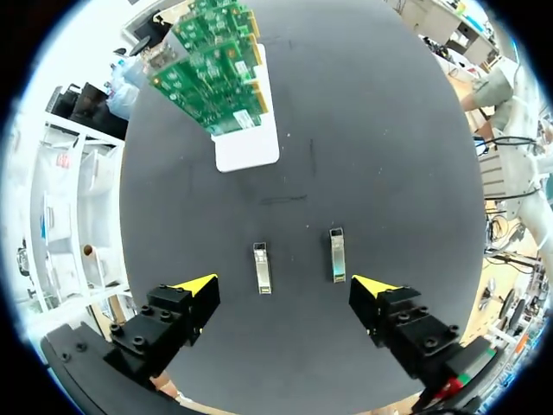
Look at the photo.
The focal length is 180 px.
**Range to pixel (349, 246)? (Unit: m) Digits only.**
0.200

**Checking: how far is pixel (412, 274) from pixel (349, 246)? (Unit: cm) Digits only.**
10.6

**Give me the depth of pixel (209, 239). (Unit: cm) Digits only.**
21.6

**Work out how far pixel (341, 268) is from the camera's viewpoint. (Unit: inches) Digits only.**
7.6

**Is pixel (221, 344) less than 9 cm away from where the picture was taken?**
No.

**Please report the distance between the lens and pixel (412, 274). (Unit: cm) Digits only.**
18.9

